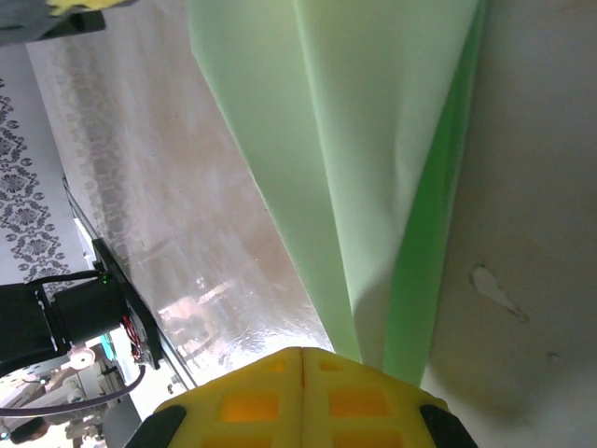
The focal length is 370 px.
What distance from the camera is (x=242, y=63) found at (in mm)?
105

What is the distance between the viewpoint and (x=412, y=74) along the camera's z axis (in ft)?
0.214

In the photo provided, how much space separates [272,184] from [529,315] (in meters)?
0.074

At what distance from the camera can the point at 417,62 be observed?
6.4 cm

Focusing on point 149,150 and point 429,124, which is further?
point 149,150

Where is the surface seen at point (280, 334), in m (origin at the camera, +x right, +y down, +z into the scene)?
(-0.007, 0.041, 0.142)

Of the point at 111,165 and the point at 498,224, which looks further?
the point at 111,165

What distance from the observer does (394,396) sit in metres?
0.067

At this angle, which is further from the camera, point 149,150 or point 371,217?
point 149,150

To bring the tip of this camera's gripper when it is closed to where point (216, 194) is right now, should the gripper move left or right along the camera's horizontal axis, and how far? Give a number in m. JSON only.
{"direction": "left", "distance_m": 0.034}

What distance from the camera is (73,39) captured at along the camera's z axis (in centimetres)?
26.5

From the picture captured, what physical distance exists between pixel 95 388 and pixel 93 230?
97.0 centimetres

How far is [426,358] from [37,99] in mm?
668

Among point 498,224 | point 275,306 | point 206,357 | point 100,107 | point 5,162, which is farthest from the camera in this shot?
point 5,162

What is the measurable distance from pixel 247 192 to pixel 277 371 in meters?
0.067

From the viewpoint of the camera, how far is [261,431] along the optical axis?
5.8 cm

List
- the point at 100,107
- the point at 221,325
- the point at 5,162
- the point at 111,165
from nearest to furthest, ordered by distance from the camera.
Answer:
1. the point at 221,325
2. the point at 100,107
3. the point at 111,165
4. the point at 5,162

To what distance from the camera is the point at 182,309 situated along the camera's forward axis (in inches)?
9.75

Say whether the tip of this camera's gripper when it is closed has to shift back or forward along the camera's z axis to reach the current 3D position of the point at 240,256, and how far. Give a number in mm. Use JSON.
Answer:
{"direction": "forward", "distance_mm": 56}

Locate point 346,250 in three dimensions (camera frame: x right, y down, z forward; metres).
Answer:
(0.012, 0.006, 0.092)

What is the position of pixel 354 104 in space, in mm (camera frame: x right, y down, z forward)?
(12, -26, 77)

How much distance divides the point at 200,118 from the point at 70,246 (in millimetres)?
658

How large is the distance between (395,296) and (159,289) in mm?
244

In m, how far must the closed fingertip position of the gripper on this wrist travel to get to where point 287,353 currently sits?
0.011

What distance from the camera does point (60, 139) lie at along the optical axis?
0.490 metres

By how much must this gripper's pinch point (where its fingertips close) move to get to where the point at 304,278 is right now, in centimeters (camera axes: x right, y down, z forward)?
(0.1, -2.0, 2.0)

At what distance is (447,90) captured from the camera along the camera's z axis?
61 mm
